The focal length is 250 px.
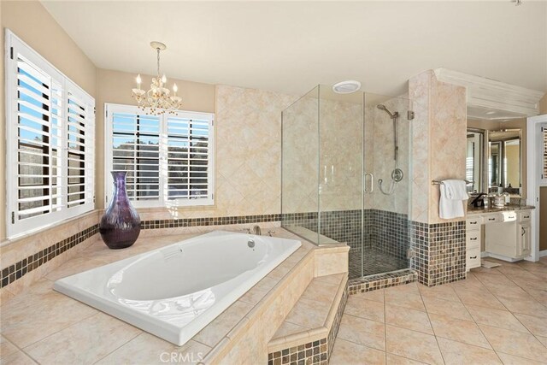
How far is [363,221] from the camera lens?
126 inches

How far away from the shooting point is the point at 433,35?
2.00 metres

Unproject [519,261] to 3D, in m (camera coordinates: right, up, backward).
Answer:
(3.49, -1.13, -3.55)

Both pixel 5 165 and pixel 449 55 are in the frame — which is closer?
pixel 5 165

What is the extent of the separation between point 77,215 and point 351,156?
9.52 feet

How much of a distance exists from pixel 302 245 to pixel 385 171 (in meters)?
1.57

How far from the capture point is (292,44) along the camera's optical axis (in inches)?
83.7

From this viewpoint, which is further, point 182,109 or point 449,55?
point 182,109

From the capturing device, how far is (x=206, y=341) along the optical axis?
3.35 feet

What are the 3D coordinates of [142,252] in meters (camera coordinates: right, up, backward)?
(-1.14, -0.61, -2.17)

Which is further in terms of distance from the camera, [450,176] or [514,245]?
[514,245]

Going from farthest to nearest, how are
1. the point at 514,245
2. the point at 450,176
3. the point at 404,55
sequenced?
the point at 514,245 > the point at 450,176 > the point at 404,55

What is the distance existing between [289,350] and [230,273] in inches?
43.5

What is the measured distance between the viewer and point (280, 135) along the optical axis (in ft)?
11.0

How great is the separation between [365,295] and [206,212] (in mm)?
1956

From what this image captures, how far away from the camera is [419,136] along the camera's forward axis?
276 centimetres

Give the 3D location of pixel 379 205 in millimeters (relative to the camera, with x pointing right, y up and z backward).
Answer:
(1395, -303, -3273)

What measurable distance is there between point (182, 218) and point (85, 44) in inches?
72.9

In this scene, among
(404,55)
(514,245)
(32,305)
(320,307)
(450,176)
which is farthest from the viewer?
(514,245)

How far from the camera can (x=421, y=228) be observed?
9.08ft

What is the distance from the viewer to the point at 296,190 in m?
3.20

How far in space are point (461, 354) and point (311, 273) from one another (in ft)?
3.77

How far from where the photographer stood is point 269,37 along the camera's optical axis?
6.63ft
